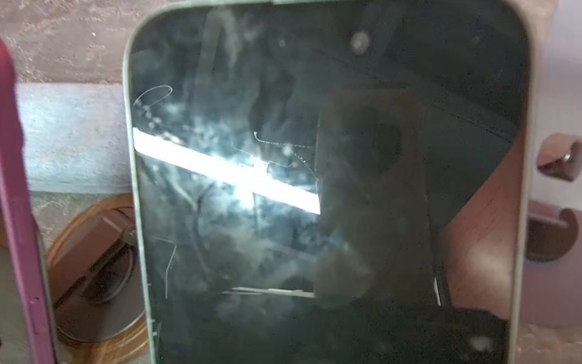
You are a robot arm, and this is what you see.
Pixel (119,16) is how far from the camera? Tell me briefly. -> Judging by eye, pixel (119,16) is 330 mm from the camera.
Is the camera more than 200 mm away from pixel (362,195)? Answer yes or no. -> no
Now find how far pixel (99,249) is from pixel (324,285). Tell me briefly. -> Pixel (324,285) and pixel (99,249) are 166 mm apart.
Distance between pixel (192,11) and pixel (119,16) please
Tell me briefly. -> As the crow flies, pixel (192,11) to pixel (119,16) is 303 mm.
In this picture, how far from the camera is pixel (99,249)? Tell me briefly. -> Judging by eye, pixel (99,249) is 197 mm from the camera.
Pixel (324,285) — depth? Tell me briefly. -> Pixel (324,285) appears at a camera distance of 68 mm.
